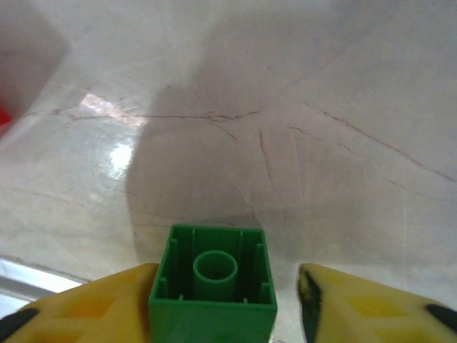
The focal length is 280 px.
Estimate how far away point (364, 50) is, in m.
0.071
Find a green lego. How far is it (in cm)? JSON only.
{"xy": [213, 296], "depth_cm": 7.7}
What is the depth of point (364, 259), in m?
0.101
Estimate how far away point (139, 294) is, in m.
0.072
